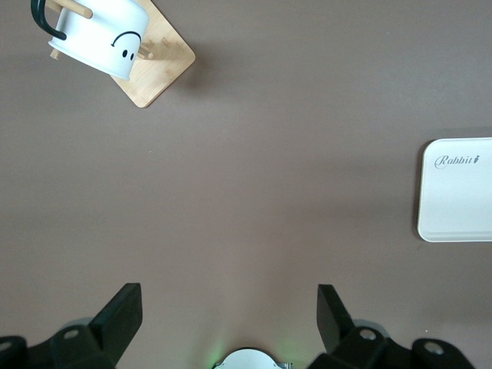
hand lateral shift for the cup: Left 15.4 centimeters
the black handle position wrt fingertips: Left 20.4 centimeters, then up 21.7 centimeters, then forward 16.6 centimeters
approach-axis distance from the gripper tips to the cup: 19.2 centimeters
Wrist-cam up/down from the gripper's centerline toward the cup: Up
